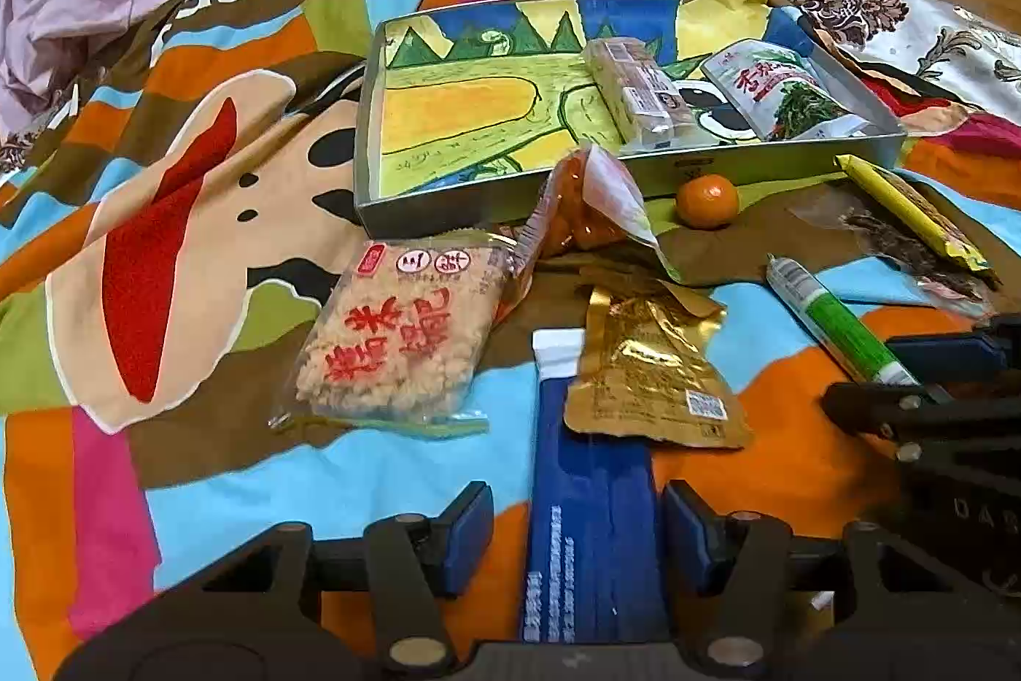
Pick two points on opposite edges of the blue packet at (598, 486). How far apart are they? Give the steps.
Physical size ≈ 3.5 cm
Edges: (530, 486), (653, 486)
Size in the image = 653 − 530 = 123 px
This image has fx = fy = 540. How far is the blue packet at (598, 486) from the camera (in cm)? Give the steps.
Distance = focal length × physical size / size in the image = 540 × 3.5 / 123 = 15.4 cm
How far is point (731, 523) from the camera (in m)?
0.102
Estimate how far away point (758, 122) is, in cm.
32.1
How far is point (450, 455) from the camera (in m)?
0.175
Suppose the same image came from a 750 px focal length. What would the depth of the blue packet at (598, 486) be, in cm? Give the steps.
Distance = focal length × physical size / size in the image = 750 × 3.5 / 123 = 21.3 cm
